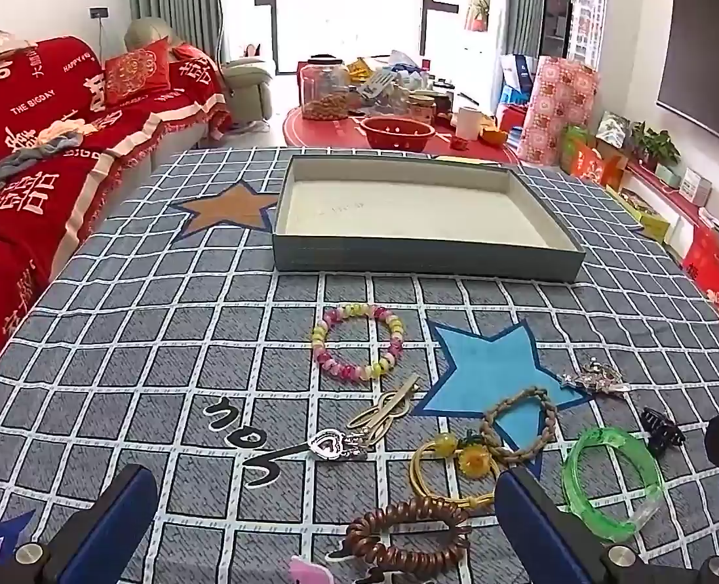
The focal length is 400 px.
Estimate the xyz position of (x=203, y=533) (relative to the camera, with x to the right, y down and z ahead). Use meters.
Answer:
(-0.077, 0.118, 0.163)

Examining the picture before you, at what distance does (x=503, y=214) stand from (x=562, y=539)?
44.1cm

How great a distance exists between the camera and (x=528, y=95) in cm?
273.0

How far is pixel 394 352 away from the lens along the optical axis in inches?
10.44

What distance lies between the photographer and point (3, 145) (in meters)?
1.028

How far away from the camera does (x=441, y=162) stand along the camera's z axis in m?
0.500

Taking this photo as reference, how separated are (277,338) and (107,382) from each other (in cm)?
12.7

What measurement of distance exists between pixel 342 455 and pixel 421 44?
5.019 meters

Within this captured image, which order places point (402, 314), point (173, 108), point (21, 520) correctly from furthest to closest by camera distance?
point (173, 108) > point (402, 314) > point (21, 520)

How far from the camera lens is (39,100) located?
1247 mm

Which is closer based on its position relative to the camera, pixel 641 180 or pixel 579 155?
pixel 641 180

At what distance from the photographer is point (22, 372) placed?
23.2 cm

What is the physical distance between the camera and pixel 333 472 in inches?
7.84

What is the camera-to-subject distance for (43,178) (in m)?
0.846

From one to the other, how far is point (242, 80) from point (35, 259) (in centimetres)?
195.4

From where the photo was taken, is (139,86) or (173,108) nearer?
(173,108)

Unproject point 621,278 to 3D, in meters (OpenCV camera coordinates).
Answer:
(0.292, -0.026, 0.385)

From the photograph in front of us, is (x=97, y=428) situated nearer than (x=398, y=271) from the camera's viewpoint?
Yes

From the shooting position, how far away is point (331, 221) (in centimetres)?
41.2

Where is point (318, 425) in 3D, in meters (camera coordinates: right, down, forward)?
(-0.023, 0.076, 0.222)

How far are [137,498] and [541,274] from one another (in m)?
0.362

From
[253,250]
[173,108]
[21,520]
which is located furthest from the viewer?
[173,108]

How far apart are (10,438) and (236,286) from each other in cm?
21.7
